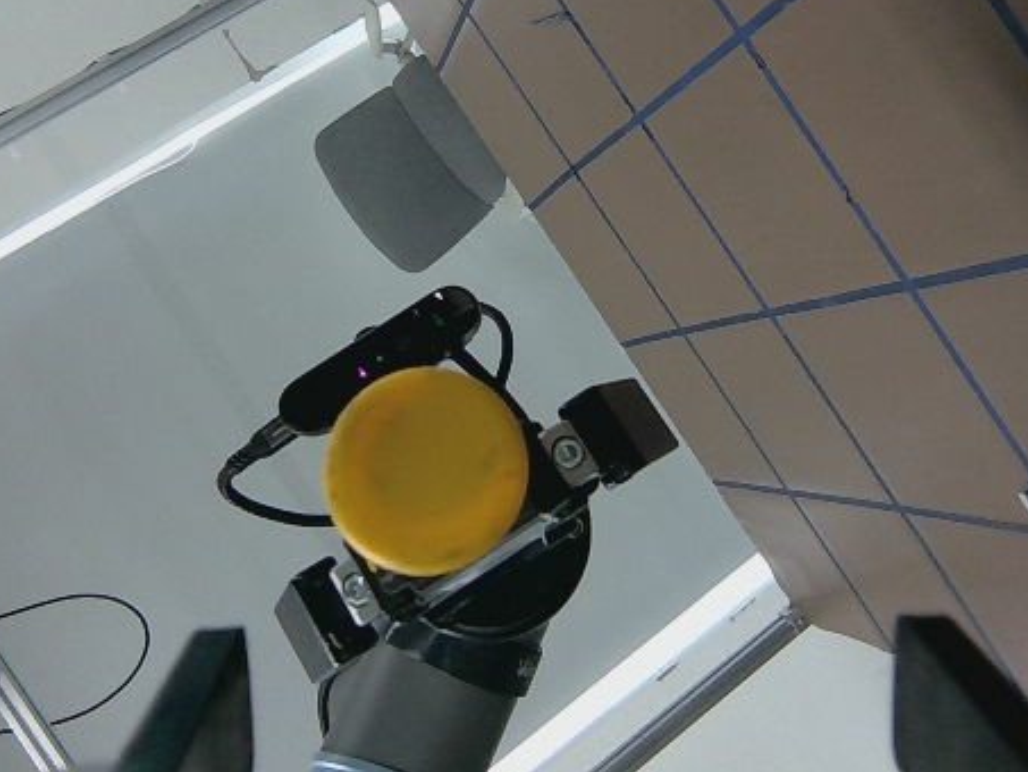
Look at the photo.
From this vantage point, how far off is the yellow button at x=425, y=452?
[A] 0.123 m [B] 0.035 m [C] 0.230 m [D] 0.065 m
C

0.03 m of clearance, enough for the yellow button at x=425, y=452?
[A] Yes [B] No
B

